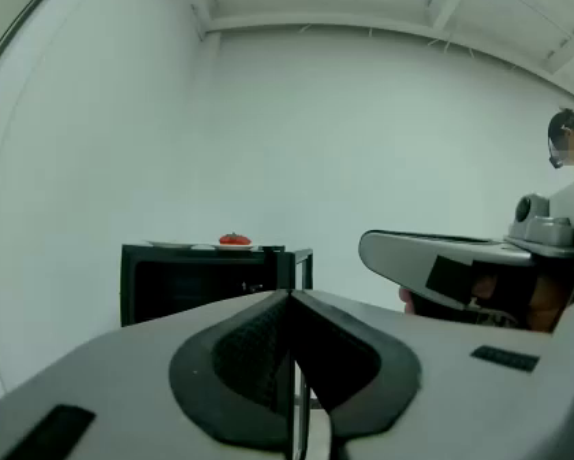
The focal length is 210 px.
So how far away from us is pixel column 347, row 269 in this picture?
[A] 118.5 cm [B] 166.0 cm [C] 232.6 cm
[A] 118.5 cm
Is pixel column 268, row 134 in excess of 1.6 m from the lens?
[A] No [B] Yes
[A] No
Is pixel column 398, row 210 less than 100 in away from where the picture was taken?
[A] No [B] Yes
[B] Yes
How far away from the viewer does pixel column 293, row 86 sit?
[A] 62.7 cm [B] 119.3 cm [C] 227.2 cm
[B] 119.3 cm
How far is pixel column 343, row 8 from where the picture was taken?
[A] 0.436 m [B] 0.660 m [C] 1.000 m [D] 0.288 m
[C] 1.000 m
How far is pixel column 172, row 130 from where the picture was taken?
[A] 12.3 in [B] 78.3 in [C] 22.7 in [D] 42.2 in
[D] 42.2 in
